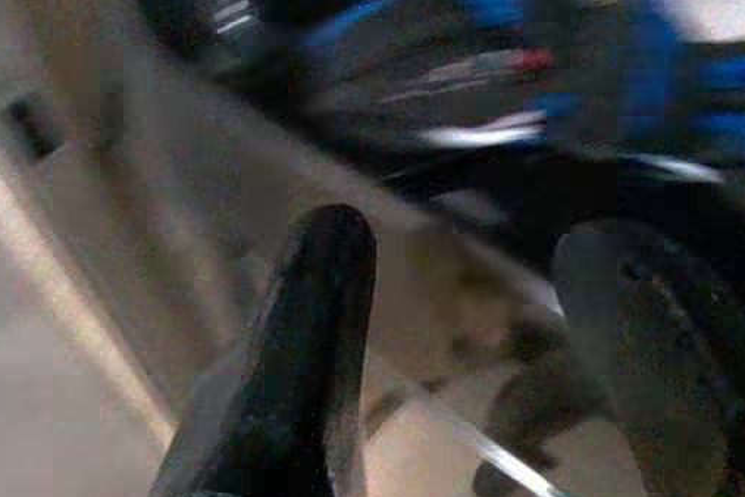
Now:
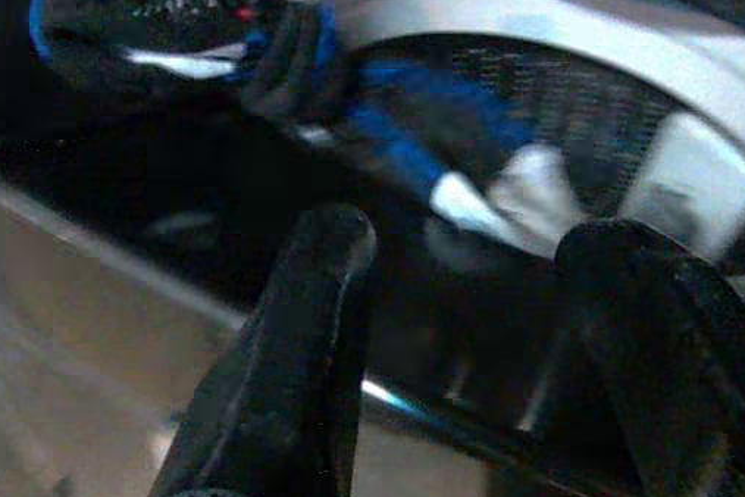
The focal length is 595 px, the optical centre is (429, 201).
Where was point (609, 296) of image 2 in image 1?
on the gripper
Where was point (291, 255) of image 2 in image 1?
on the gripper
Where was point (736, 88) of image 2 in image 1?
out of view
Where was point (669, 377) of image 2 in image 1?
on the gripper
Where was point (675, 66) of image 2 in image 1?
out of view
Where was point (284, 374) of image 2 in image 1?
on the gripper
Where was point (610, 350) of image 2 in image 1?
on the gripper
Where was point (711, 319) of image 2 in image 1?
on the gripper
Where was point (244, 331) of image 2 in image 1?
on the gripper
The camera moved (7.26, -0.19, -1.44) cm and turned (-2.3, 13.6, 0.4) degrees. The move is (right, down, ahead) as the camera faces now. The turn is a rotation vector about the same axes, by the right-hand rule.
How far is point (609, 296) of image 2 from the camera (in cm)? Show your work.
In image 1: it moves with the camera, so can't triangulate
Depth ≈ 8.2 cm
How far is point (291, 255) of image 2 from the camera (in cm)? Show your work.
In image 1: it moves with the camera, so can't triangulate
Depth ≈ 7.9 cm
